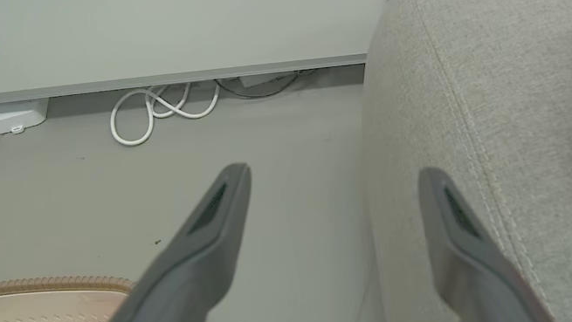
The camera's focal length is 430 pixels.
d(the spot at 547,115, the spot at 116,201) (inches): 24.8
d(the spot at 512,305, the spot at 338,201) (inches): 22.3
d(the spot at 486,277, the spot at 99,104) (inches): 35.6
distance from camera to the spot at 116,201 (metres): 0.689
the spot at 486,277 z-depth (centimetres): 6.9
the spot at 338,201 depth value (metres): 0.627
